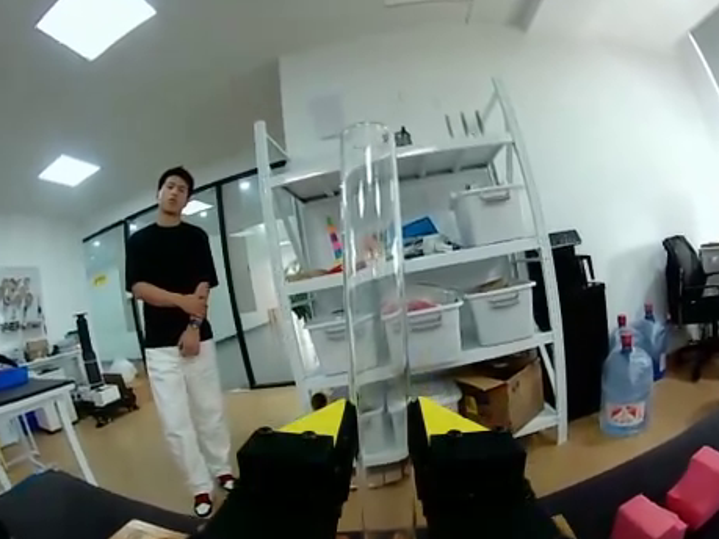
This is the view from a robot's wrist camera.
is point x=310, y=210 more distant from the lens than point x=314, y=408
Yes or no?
yes
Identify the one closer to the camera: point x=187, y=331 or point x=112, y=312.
point x=187, y=331
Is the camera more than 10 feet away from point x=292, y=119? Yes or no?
no
